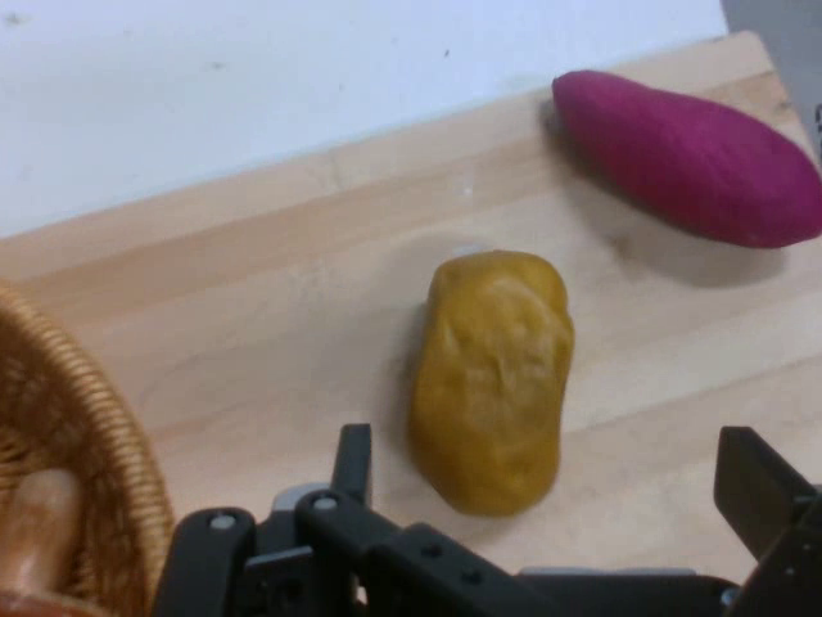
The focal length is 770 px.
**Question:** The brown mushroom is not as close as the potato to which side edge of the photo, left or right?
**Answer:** Right.

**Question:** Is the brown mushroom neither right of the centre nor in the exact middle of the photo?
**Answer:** Yes.

